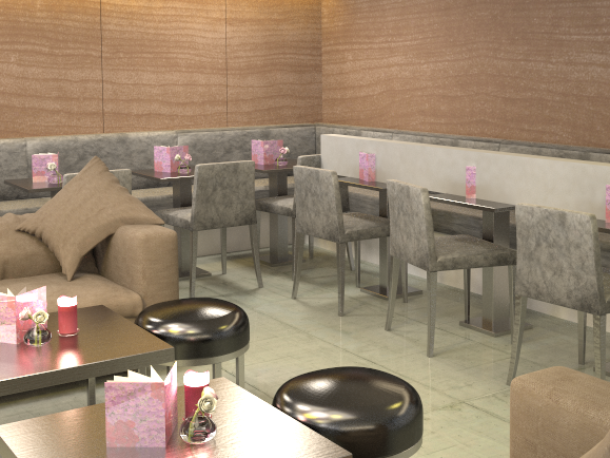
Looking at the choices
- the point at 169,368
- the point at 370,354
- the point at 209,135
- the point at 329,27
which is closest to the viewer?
the point at 169,368

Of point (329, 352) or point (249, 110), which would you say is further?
point (249, 110)

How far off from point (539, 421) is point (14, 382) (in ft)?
5.15

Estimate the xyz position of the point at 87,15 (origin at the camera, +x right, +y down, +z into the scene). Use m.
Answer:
(-1.49, -1.46, 6.30)

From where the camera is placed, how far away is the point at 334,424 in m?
2.46

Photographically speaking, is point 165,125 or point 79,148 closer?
point 79,148

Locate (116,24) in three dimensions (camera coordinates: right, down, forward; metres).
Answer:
(-1.31, -1.42, 6.42)

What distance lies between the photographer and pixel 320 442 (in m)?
2.32

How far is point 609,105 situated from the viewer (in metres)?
5.01

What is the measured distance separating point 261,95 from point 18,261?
11.0ft

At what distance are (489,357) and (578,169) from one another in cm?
94

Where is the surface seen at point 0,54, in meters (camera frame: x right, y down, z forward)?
(-1.98, -1.14, 6.04)

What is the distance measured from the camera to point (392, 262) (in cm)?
459

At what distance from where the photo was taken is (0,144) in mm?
5963

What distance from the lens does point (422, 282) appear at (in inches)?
223

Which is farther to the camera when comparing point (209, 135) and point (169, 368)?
point (209, 135)

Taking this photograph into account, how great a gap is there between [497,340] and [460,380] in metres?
0.61

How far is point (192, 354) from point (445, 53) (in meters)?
3.49

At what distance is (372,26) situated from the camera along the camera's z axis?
6747mm

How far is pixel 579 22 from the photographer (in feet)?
16.8

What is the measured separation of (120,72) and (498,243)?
316cm

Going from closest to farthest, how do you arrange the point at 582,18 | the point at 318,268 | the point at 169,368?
the point at 169,368, the point at 582,18, the point at 318,268

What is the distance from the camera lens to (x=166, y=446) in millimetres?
2311
